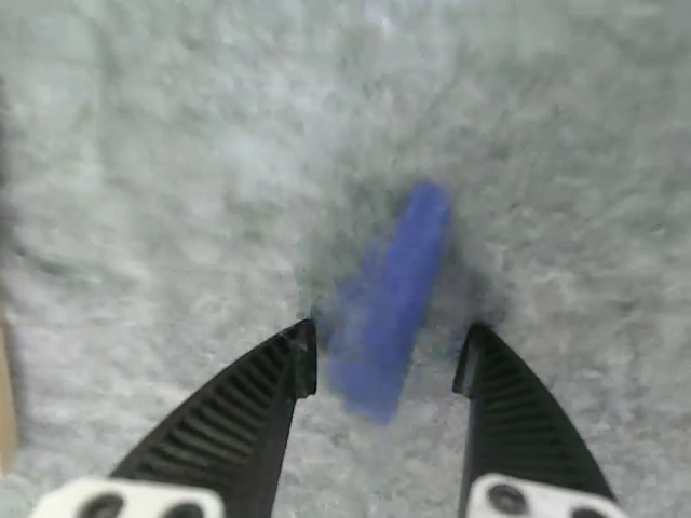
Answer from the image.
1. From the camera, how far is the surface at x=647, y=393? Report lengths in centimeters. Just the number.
12.4
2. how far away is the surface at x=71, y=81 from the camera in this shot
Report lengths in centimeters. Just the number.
9.8
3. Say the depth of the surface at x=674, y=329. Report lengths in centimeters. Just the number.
11.6
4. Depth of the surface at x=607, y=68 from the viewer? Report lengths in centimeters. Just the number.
9.3
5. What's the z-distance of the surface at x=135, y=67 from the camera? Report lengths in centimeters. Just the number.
9.6
